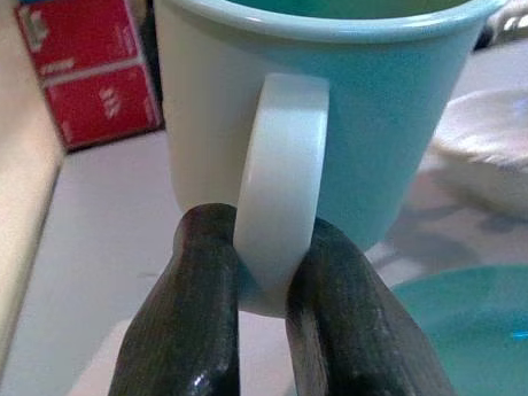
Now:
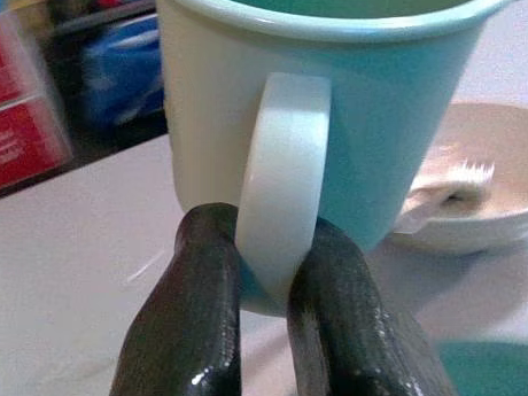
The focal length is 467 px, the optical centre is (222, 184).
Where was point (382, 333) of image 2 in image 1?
on the gripper
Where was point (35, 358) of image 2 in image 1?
[149, 263]
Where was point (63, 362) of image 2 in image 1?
hidden
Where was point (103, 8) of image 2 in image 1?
out of view
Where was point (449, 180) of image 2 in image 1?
out of view
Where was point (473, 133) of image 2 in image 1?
out of view
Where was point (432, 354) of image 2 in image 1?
on the gripper
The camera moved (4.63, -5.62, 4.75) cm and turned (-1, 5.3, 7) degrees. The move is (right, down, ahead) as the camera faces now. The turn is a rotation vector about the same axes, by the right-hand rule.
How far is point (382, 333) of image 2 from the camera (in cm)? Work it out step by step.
In image 1: it moves with the camera, so can't triangulate
Estimated depth ≈ 6.0 cm
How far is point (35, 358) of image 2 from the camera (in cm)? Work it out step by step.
In image 1: (149, 263)
Lens distortion: small
Without the rotation = (149, 263) rotated by (1, -5.3, -7) degrees = (114, 267)
Shift in y = 267 - 358 = -91 px
Pixels from centre = 267 - 184 = 83 px
Depth = (focal length · move down - pixels from centre · move ahead) / shift = (467 · (-5.62) - 83 · 4.75) / (-91) = (-2624.54 - 394.25) / (-91) = -3018.79 / (-91) = 33.2 cm
